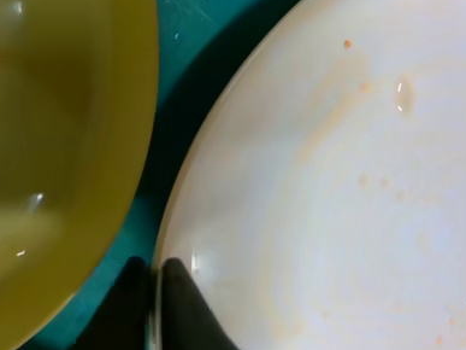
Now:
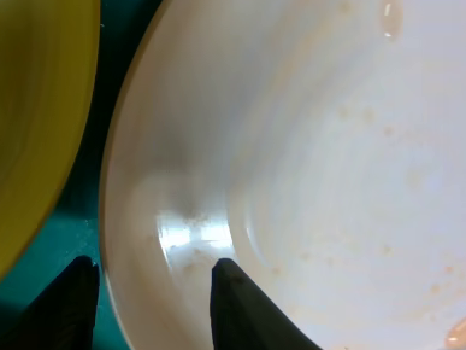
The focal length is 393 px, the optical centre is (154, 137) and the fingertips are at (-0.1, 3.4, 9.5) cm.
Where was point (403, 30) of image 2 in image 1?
[415, 107]
